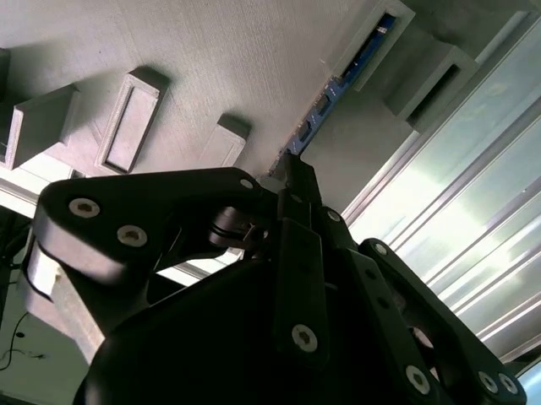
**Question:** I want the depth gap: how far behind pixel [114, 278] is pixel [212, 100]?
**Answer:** 9.9 centimetres.

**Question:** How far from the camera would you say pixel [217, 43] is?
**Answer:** 15.6 centimetres.

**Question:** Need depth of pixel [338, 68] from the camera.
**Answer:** 13.8 centimetres.

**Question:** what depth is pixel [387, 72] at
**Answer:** 15.9 centimetres.

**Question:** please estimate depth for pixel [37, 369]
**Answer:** 157.6 centimetres.

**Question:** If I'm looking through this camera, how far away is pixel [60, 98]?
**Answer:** 16.2 centimetres.

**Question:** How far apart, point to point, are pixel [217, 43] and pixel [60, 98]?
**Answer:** 8.1 centimetres.

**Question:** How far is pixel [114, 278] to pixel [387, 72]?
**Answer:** 14.7 centimetres.

